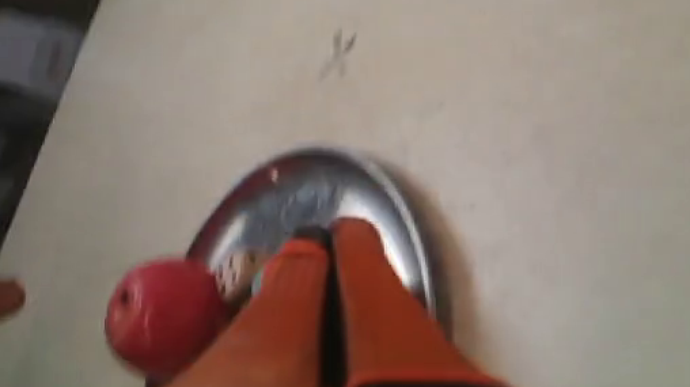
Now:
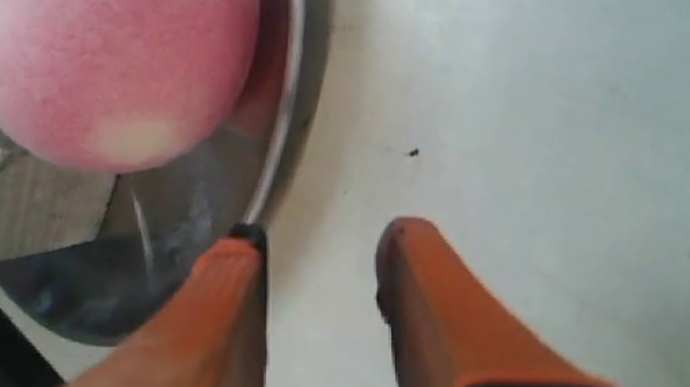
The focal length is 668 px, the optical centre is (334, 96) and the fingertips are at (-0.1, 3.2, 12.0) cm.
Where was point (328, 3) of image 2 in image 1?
[448, 309]
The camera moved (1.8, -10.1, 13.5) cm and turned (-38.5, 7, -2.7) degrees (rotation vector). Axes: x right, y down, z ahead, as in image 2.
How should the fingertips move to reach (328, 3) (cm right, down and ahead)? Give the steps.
Match in image 1: (448, 309)
Lens distortion: small
Without the rotation = (448, 309) rotated by (38.5, -7, 2.7) degrees = (364, -155)
Disparity in y = -155 - 3 = -158 px
Pixels from centre = -155 - 96 = -251 px
Depth = (focal length * move down - pixels from centre * move ahead) / disparity = (668 * (-10.1) - (-251) * 13.5) / (-158) = (-6746.8 - (-3388.5)) / (-158) = -3358.3 / (-158) = 21.3 cm
Right of the camera = (x - centre x) * depth / focal length = (328 - 334) * 21.3 / 668 = -0.2 cm
Down from the camera = (y - centre y) * depth / focal length = (3 - 96) * 21.3 / 668 = -3.0 cm
From the fingertips = (right, down, depth) - fingertips = (-0.2, -3.0, 21.3) - (-0.1, 3.2, 12.0) = (-0.1, -6.2, 9.3) cm
Would closing now pinch that exact spot? no
